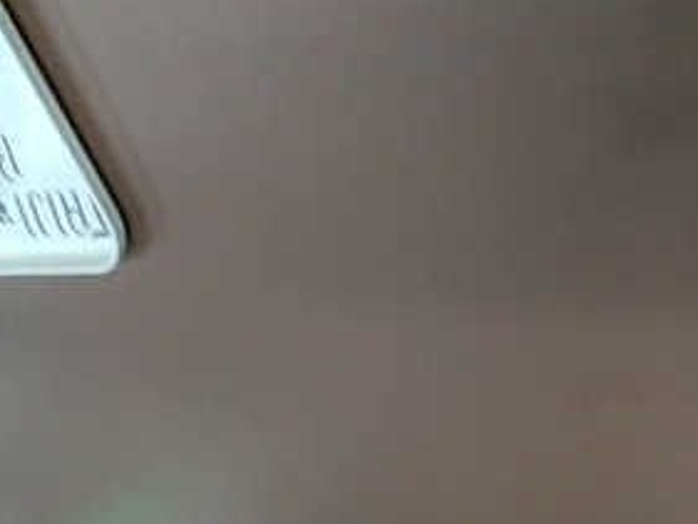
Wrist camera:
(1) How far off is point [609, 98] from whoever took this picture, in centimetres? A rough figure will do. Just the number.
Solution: 35
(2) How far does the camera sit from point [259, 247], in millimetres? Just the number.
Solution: 503
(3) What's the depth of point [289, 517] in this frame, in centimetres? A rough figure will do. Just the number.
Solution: 65
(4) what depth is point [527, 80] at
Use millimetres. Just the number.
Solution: 363
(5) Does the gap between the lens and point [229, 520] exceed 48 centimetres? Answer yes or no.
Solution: yes
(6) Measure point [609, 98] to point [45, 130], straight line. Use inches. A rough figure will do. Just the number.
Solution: 12
